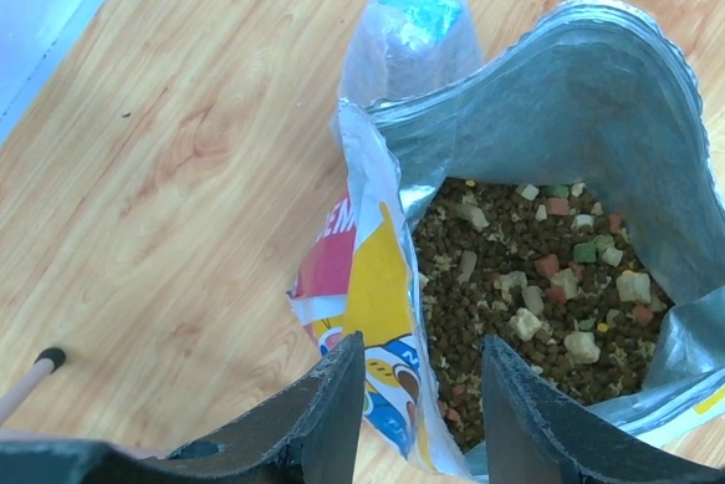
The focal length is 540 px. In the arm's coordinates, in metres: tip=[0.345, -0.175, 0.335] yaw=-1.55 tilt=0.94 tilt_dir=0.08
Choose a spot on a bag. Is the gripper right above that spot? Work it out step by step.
Bag: at (577, 112)
Where the gripper would land: (446, 323)
Offset right in the image: about 0.069 m
Offset up in the image: about 0.114 m
Image right, in the arm's axes = (cos(yaw), sin(yaw)) = (cos(-1.55), sin(-1.55)) = (0.021, -1.000)
Image up, in the arm's axes = (-sin(yaw), cos(yaw)) = (1.000, 0.021)
Move = offset right * image right + offset up * image up = 0.069 * (0.021, -1.000) + 0.114 * (1.000, 0.021) = (0.115, -0.067) m
Goal = tip + move = (0.345, -0.175) + (0.115, -0.067) = (0.460, -0.242) m
Length of the move = sqrt(0.115^2 + (-0.067)^2) = 0.133 m
Lined up (within 0.02 m)? 0.133 >= 0.02, so no
